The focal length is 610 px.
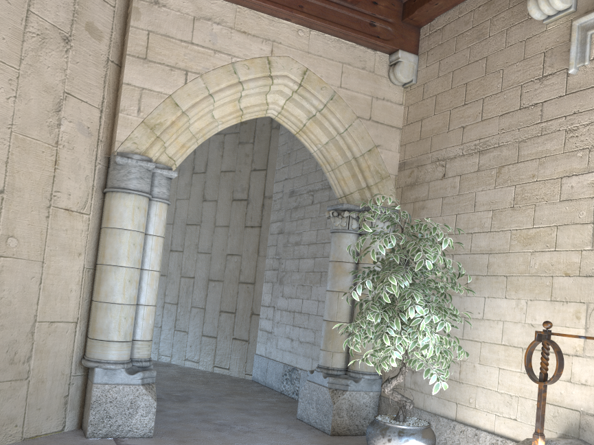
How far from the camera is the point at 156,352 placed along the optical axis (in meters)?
7.81

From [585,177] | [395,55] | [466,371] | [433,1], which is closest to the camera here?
[585,177]

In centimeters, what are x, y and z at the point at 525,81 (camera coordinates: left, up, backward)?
(-138, 85, -369)

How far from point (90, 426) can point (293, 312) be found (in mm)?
2786

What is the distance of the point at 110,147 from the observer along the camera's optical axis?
405 cm

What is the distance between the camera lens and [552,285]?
128 inches

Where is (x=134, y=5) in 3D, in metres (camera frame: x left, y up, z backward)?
(1.03, 1.37, -4.00)

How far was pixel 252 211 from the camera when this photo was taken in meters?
7.23

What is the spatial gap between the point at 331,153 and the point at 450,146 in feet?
3.07

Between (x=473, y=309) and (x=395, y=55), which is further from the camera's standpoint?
(x=395, y=55)

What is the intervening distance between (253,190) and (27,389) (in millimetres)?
4155

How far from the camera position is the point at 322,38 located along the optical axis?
15.0ft

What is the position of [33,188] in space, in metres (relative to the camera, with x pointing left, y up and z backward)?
(1.48, 0.19, -3.48)

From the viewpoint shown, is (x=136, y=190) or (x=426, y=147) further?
(x=426, y=147)

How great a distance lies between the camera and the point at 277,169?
7.06 m

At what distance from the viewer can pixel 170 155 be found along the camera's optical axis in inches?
165

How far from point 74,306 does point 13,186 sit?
0.85 meters

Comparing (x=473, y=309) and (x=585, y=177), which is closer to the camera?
(x=585, y=177)

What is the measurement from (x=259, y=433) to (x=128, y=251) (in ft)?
5.16

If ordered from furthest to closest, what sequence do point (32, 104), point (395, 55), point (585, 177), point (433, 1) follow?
point (395, 55) > point (433, 1) > point (32, 104) > point (585, 177)

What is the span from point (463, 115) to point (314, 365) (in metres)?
2.66

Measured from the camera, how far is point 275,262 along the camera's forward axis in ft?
22.1

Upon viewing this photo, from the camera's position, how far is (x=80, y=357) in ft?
12.6
